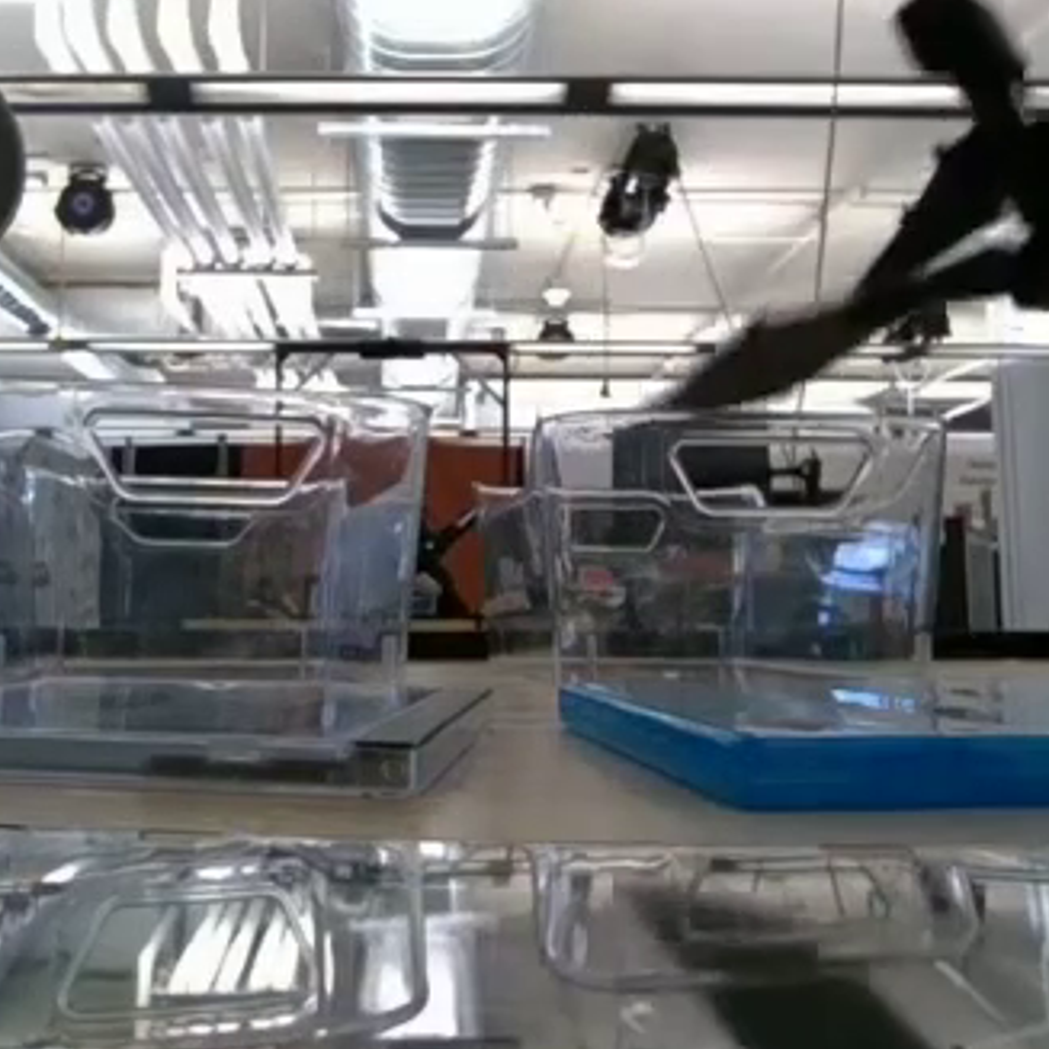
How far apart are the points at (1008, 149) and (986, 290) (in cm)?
5.2
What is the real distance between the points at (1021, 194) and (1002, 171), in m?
0.02
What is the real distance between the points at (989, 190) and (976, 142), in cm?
1.9
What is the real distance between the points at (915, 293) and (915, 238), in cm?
2.2
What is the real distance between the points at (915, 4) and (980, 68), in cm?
3.5
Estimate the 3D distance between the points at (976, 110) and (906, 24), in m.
0.05
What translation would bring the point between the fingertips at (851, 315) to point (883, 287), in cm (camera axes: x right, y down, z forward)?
0.5, -0.9, -2.0
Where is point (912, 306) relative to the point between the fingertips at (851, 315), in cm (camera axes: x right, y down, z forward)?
1.1, 0.2, -3.3
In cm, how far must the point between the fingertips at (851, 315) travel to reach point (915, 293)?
3.7
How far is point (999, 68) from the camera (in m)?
0.41
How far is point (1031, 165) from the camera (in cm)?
41.9
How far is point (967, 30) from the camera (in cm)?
39.7
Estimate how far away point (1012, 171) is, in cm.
39.8
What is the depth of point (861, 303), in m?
0.45
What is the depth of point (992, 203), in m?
0.42
